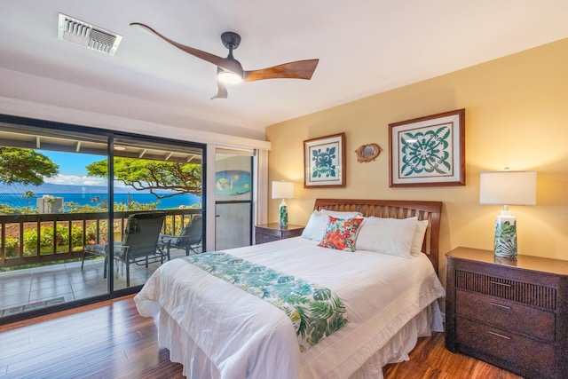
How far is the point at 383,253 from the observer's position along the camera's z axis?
241cm

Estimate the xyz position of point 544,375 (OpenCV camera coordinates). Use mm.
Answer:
(1762, 1255, 1725)

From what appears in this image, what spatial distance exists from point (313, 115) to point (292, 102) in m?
0.53

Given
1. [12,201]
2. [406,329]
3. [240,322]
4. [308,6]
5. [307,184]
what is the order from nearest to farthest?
1. [240,322]
2. [308,6]
3. [406,329]
4. [12,201]
5. [307,184]

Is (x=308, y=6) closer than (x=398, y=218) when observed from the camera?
Yes

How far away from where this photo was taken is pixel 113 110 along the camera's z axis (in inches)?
125

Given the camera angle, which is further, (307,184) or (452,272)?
(307,184)

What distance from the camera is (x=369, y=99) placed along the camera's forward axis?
324 cm

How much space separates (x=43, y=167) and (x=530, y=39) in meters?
4.78

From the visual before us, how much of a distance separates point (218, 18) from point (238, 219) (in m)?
3.23

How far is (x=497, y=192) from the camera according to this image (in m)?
2.02

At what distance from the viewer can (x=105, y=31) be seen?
1.93 m

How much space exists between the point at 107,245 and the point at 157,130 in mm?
1586

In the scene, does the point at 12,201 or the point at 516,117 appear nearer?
the point at 516,117

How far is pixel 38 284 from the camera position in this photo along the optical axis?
9.87ft

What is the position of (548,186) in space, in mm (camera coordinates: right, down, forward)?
(2176, -22, 2094)

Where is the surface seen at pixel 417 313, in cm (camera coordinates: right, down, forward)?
(108, 100, 206)

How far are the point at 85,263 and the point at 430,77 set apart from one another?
15.3ft

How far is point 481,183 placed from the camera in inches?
84.0

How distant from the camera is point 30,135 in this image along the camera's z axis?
2707 mm

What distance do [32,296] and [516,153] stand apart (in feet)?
16.8

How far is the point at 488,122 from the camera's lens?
238 cm

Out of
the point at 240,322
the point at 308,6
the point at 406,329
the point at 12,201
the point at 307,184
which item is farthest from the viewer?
the point at 307,184
